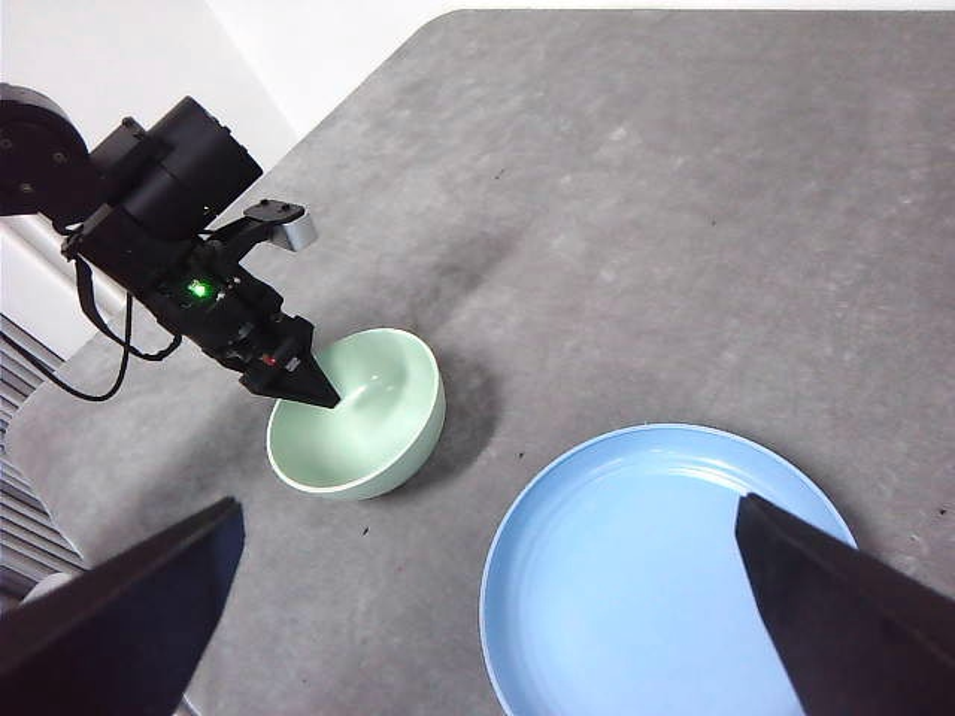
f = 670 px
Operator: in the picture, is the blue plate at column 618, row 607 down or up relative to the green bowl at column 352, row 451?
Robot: Down.
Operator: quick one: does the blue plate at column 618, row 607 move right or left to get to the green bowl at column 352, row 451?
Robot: Left.
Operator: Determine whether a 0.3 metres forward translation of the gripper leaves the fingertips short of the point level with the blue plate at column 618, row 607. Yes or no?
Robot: No.
